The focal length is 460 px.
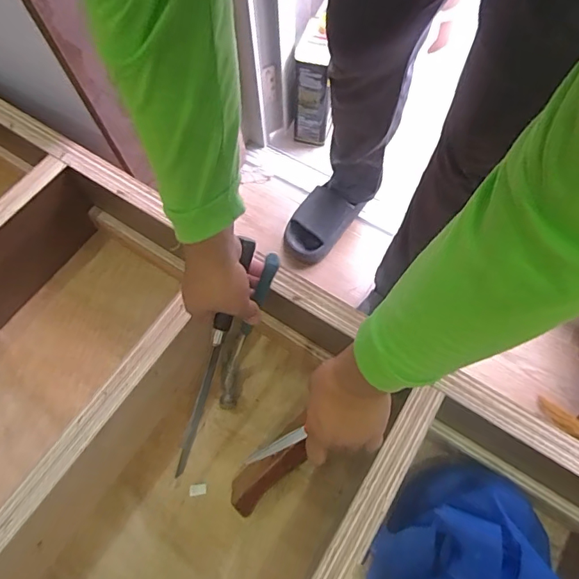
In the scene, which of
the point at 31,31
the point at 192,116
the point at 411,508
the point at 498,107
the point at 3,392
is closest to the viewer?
the point at 192,116

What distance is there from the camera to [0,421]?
65.6cm

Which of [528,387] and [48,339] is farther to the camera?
[528,387]

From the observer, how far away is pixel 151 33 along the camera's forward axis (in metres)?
0.301

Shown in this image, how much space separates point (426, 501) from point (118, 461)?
1.331 ft

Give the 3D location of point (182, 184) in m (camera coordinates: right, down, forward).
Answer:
(-0.090, -0.088, 0.384)

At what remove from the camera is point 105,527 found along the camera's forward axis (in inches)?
23.62

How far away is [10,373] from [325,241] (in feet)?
2.058

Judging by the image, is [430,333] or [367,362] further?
[367,362]

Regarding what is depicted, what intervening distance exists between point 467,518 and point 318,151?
0.965 meters

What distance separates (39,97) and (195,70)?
749 mm

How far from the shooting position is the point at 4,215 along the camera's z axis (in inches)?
24.78

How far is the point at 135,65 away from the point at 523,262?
279mm

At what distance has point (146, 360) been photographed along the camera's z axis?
1.779 feet

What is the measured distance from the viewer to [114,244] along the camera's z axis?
2.586 feet

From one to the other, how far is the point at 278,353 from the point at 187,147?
1.307 feet

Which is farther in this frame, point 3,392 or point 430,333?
point 3,392

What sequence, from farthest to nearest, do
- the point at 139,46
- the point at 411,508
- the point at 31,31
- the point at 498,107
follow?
the point at 31,31 → the point at 411,508 → the point at 498,107 → the point at 139,46

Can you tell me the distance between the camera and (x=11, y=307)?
70.6 cm

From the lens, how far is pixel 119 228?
73.6cm

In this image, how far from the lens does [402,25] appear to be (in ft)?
1.860

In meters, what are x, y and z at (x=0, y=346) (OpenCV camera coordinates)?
(-0.445, 0.088, 0.704)

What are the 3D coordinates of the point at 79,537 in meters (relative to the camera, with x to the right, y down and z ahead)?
(-0.273, 0.322, 0.594)
